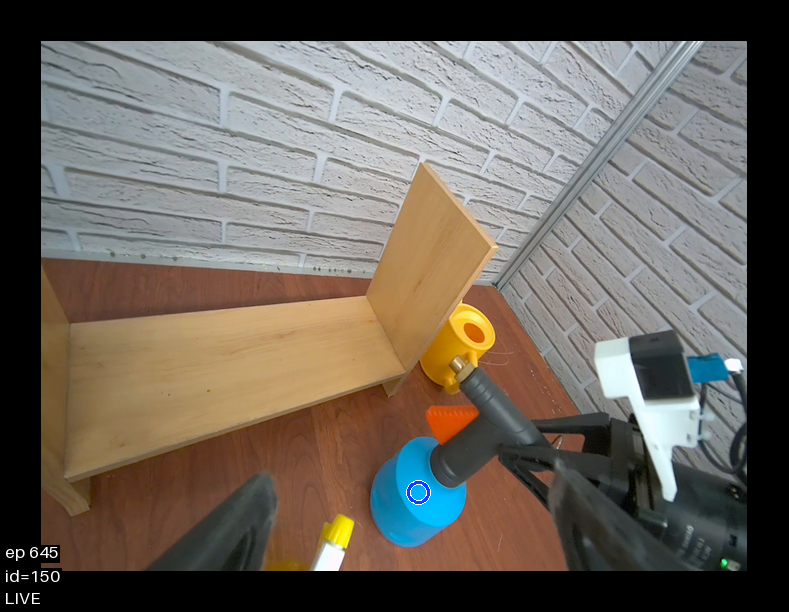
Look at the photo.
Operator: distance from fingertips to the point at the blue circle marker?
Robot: 0.250 metres
